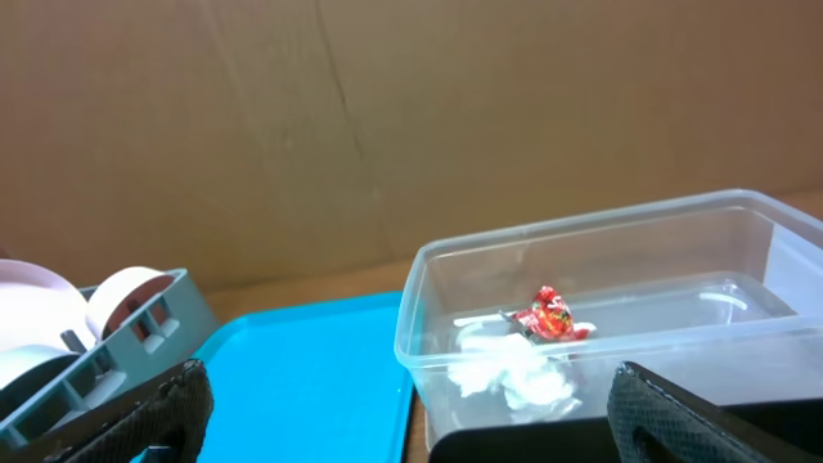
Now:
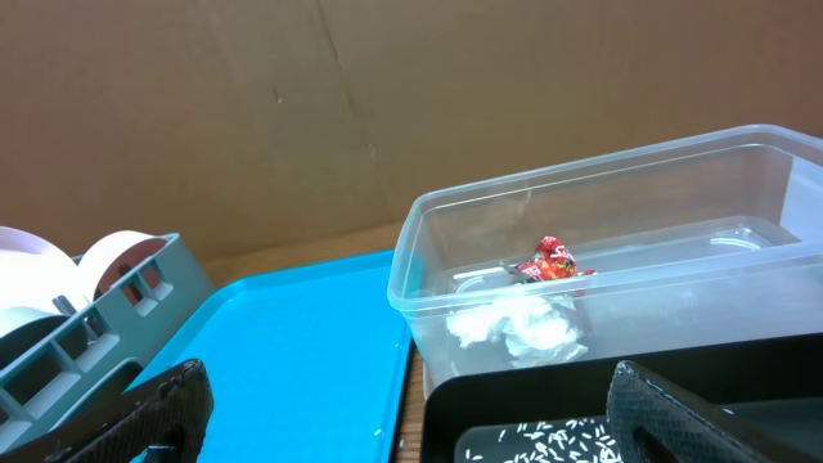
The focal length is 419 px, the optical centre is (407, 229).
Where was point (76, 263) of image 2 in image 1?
[86, 298]
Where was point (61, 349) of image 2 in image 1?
[71, 387]
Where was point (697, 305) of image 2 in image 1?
[685, 370]
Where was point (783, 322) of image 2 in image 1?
[765, 388]
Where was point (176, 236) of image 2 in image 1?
[184, 271]
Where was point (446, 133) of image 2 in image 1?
[449, 178]
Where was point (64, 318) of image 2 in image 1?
[75, 357]
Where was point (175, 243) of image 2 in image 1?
[183, 279]
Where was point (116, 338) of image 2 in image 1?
[123, 376]
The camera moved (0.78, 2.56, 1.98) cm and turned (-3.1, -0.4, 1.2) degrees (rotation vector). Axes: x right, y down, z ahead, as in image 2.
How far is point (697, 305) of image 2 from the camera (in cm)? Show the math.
Same point in image 1: (685, 370)
Lens distortion: small
Without the rotation = (685, 370) rotated by (3.1, 0.4, -1.2) degrees = (687, 340)
Disparity in y = 340 − 305 = 35 px
Pixels from centre = 340 − 229 = 111 px
Depth = (focal length × move down − pixels from centre × move ahead) / disparity = (419 × 2.56 − 111 × 1.98) / 35 = (1072.64 − 219.78) / 35 = 852.86 / 35 = 24.4 cm
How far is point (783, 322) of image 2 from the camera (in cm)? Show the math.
Same point in image 1: (765, 388)
Lens distortion: small
Without the rotation = (765, 388) rotated by (3.1, 0.4, -1.2) degrees = (766, 356)
Disparity in y = 356 − 322 = 34 px
Pixels from centre = 356 − 229 = 127 px
Depth = (focal length × move down − pixels from centre × move ahead) / disparity = (419 × 2.56 − 127 × 1.98) / 34 = (1072.64 − 251.46) / 34 = 821.18 / 34 = 24.2 cm
